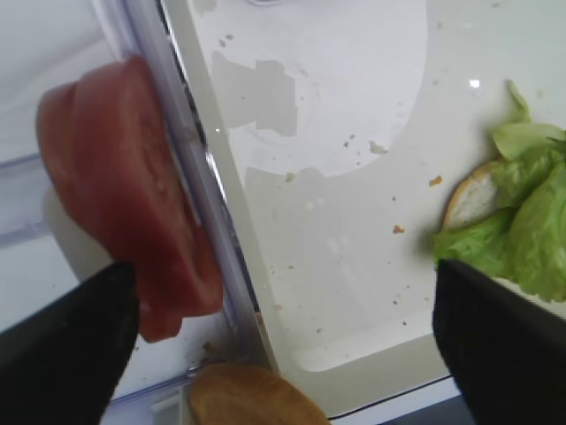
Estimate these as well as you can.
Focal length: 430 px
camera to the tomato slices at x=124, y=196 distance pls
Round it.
11 centimetres
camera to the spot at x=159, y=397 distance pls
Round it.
23 centimetres
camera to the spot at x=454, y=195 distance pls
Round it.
22 centimetres
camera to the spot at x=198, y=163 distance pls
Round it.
19 centimetres
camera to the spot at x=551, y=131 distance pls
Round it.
20 centimetres
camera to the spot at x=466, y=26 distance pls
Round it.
19 centimetres
